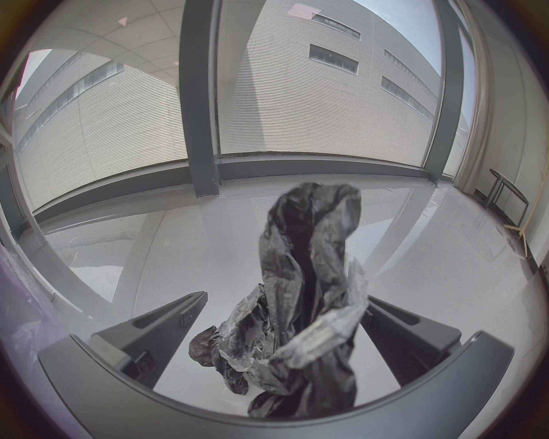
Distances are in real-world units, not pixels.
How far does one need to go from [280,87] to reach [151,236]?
54.7cm

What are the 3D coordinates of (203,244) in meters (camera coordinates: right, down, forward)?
(-0.123, 0.045, 0.246)

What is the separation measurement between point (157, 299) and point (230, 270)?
0.117m

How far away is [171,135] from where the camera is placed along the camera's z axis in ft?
1.235

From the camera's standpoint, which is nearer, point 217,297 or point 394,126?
point 217,297

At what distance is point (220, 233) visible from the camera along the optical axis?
0.269 m

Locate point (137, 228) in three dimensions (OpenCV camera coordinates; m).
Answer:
(-0.306, 0.021, 0.260)

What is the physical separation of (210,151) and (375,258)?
1.350 ft

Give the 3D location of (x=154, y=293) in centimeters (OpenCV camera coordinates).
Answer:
(-17.3, 10.9, 16.6)

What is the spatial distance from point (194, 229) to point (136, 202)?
258mm

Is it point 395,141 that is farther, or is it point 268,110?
point 395,141

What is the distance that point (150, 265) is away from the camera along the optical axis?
19.9 cm

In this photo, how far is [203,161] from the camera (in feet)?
1.059

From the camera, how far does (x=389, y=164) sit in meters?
0.607

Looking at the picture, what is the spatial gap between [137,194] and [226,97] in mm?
411

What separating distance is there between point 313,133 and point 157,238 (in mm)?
583

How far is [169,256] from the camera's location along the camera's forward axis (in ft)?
0.716

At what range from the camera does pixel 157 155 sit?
15.56 inches

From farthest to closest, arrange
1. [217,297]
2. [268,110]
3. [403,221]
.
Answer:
[268,110] → [403,221] → [217,297]

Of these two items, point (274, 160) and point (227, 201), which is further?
point (274, 160)

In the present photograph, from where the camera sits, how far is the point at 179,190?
1.295ft

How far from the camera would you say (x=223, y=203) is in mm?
348

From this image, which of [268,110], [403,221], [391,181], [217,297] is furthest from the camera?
[391,181]
